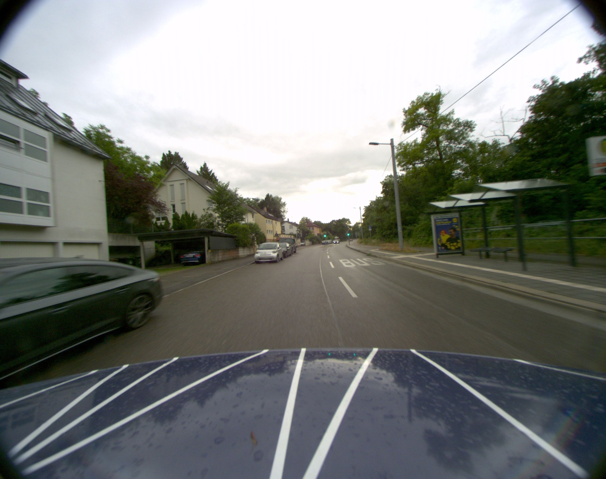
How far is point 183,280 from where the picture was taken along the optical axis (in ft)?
32.4

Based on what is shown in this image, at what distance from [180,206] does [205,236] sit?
1909 centimetres

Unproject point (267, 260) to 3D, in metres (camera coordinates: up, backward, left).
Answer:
(-1.35, -15.32, 2.61)

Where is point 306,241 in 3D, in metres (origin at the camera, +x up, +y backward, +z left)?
(0.21, -68.89, -0.85)

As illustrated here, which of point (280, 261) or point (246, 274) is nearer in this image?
point (246, 274)

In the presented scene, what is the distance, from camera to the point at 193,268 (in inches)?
582

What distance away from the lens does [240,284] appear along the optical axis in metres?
8.68

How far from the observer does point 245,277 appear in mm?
10389

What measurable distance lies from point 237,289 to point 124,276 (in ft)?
13.2

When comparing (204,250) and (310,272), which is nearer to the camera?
(310,272)

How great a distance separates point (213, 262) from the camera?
1570 centimetres

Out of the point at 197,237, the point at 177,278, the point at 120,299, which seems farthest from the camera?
the point at 197,237

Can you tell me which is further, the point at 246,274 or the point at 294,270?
the point at 294,270

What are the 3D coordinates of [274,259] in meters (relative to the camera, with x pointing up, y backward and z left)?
(-1.28, -15.14, 2.09)

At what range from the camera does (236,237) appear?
68.3ft

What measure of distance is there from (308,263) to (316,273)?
4.63 meters

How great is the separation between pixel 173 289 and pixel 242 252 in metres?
13.5

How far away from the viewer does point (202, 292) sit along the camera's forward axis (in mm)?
7548

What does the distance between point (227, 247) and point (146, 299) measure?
1472 cm

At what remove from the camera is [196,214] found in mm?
30138

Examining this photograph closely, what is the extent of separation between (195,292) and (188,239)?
11.5 m

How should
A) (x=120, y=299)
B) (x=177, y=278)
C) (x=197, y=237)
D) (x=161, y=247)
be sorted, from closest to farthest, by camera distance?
(x=120, y=299)
(x=177, y=278)
(x=197, y=237)
(x=161, y=247)

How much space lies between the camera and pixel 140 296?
413 cm
